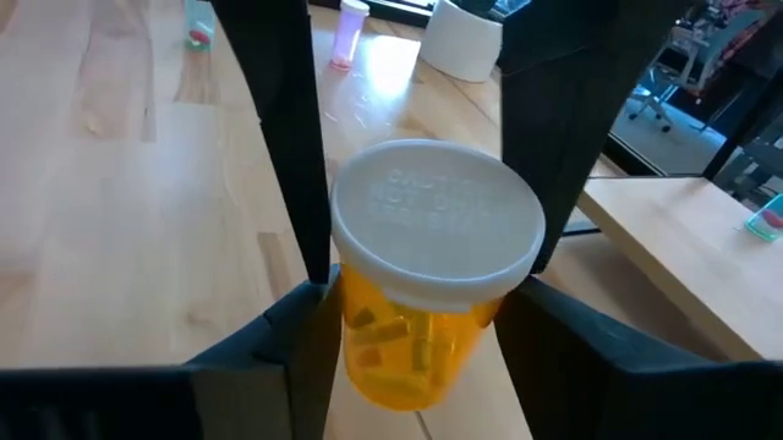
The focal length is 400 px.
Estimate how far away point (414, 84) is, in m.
0.432
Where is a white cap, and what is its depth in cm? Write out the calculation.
Pixel: (438, 224)
Endpoints: (331, 191), (533, 258)
Size in the image = √((533 - 331)² + (258 - 191)²) = 213 px
Real size ≈ 4.2 cm
Depth = focal length · real size / size in the image = 400 · 4.2 / 213 = 7.9 cm
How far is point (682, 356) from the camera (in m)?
0.061
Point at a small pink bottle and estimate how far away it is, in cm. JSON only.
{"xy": [344, 34], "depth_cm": 38.2}
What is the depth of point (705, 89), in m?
3.071
